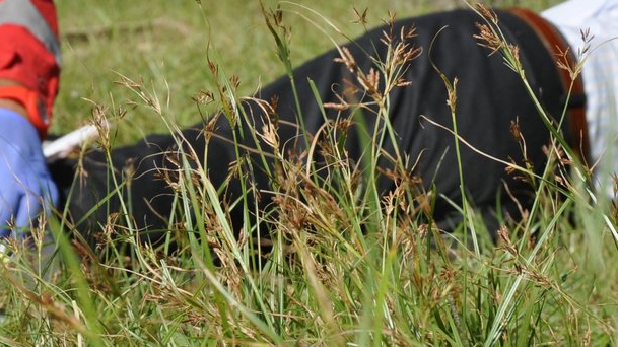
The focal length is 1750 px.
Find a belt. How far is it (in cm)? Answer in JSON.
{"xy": [566, 79], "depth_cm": 214.8}
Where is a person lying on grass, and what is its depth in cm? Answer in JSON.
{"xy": [492, 116], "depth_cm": 207.9}
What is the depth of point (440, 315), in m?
1.537
